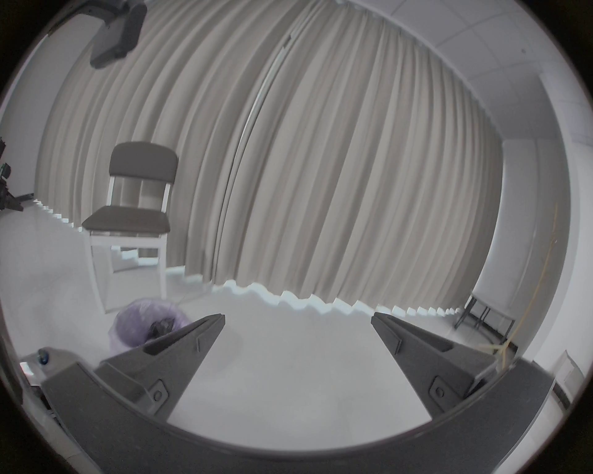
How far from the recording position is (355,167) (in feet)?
2.978

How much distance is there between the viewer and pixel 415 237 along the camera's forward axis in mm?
1084

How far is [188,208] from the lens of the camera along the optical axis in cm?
91.4

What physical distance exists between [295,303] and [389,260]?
77.9 centimetres

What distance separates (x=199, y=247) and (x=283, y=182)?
0.679 m

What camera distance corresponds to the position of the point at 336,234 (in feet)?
3.337

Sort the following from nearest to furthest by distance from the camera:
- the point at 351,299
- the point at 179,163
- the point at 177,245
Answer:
the point at 179,163 < the point at 177,245 < the point at 351,299

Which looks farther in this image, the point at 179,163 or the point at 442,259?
the point at 442,259

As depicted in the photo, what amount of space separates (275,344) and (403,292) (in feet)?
3.799

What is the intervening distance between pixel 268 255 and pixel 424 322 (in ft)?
5.242

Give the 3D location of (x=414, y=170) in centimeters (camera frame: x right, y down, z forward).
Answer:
(88.5, -49.8, 96.8)

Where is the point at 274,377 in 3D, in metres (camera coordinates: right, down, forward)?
(-0.088, 0.571, 0.520)

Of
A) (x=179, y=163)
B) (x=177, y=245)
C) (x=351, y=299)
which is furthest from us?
(x=351, y=299)

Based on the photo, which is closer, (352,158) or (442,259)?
(352,158)

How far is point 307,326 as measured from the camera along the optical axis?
889 millimetres

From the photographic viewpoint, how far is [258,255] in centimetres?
102.1

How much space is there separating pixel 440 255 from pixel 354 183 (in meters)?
1.099

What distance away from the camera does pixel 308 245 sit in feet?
3.305

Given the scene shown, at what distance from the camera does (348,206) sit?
987mm

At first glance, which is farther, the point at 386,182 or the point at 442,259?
the point at 442,259

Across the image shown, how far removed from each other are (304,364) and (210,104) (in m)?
1.505

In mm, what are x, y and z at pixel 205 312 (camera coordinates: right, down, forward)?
(-491, 406, 743)

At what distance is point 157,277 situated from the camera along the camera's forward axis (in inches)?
32.51
